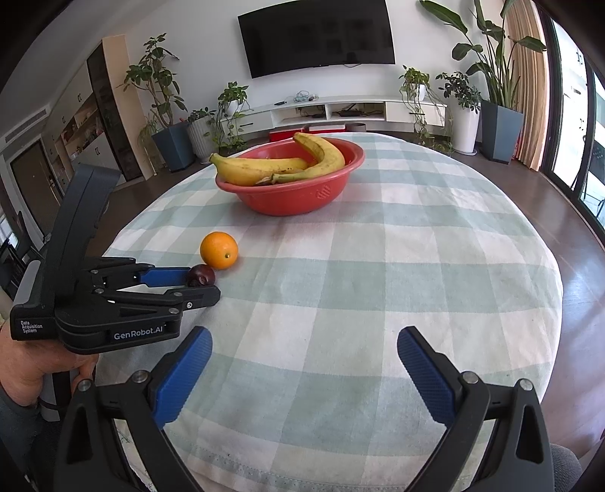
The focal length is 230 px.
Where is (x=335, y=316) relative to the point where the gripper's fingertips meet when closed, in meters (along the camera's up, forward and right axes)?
(-0.002, 0.038, 0.023)

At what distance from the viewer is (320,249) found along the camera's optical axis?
0.22 meters

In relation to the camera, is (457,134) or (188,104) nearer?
(457,134)

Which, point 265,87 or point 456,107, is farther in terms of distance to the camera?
point 265,87

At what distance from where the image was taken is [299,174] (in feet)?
0.75

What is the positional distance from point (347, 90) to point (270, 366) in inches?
91.80

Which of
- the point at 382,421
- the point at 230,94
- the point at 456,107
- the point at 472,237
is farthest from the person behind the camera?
the point at 230,94

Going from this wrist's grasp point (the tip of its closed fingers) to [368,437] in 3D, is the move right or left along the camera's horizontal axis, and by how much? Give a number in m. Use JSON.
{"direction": "right", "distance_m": 0.036}

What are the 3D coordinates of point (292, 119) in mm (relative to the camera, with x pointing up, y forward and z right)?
(1367, 1904, -98)

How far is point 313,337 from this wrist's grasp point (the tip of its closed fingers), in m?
0.03

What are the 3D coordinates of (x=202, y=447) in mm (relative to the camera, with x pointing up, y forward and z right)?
(-115, 100, -63)

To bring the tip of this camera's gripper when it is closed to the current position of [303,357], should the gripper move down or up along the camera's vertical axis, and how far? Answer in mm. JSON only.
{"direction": "down", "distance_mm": 27}

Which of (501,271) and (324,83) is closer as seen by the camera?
(501,271)

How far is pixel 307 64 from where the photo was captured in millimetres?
1528

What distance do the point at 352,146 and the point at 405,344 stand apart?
0.27 meters

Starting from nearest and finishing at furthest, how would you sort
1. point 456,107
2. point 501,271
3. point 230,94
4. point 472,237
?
point 501,271 < point 472,237 < point 456,107 < point 230,94

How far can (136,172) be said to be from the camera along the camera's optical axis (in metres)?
2.41

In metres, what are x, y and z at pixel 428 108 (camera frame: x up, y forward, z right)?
(1.238, 1.338, 1.000)

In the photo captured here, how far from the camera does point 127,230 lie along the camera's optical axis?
13.45 inches

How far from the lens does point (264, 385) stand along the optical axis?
0.446ft

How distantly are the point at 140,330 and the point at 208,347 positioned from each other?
0.05 meters

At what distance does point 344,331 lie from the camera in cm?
15.8

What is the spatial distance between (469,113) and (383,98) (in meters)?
0.75

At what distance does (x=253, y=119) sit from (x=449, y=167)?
6.498ft

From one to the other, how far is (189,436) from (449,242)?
0.28m

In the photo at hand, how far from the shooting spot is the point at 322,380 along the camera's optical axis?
0.440 feet

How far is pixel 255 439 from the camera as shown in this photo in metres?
0.11
